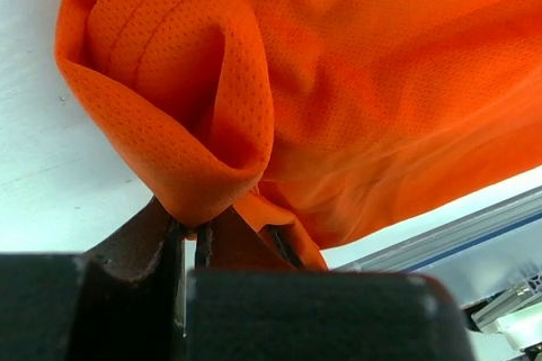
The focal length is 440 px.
> Follow the gripper's pointing line: does it get within 40 mm of the fabric at <337, 54>? True or false?
false
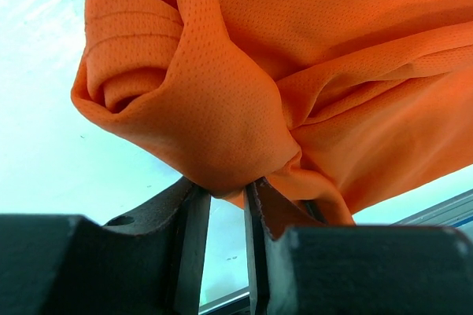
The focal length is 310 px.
> Follow the gripper's pointing line: does it get within 30 mm of the fabric at <322, 67>? True or false?
false
